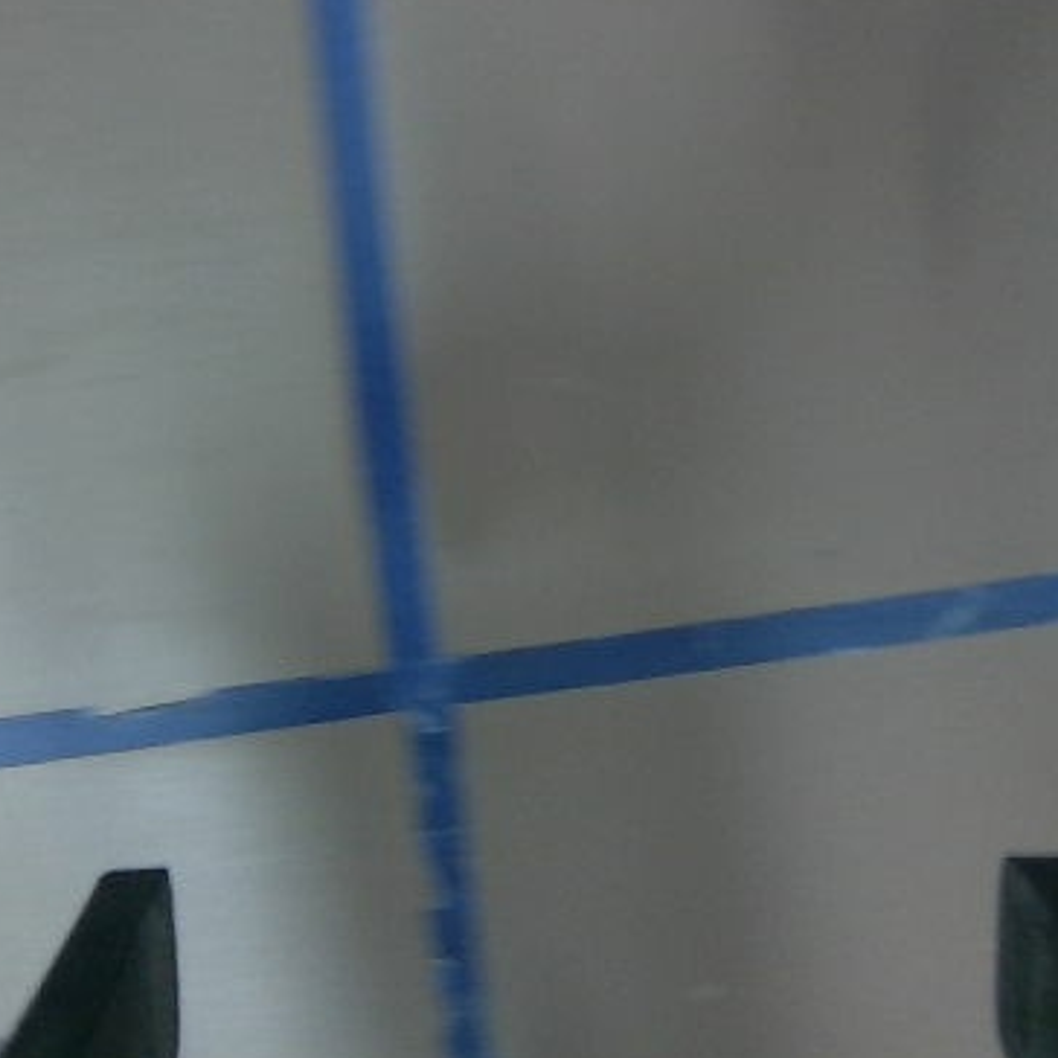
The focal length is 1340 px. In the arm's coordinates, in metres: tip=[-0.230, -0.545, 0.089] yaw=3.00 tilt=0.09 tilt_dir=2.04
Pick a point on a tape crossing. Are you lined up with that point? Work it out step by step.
Tape crossing: at (414, 684)
Spot straight below the gripper: (511, 617)
Error right in the picture ≈ -0.018 m
Error up in the picture ≈ -0.013 m
Picture right, in the arm's axes = (cos(yaw), sin(yaw)) = (cos(3.00), sin(3.00)) = (-0.990, 0.141)
Picture up, in the arm's axes = (-sin(yaw), cos(yaw)) = (-0.141, -0.990)
Move = error right × picture right + error up × picture up = -0.018 × (-0.990, 0.141) + (-0.013) × (-0.141, -0.990) = (0.020, 0.010) m
Goal = tip + move = (-0.230, -0.545) + (0.020, 0.010) = (-0.210, -0.535) m
Length of the move = √(0.020² + 0.010²) = 0.022 m
Lined up (within 0.02 m)? 0.022 ≥ 0.02, so no
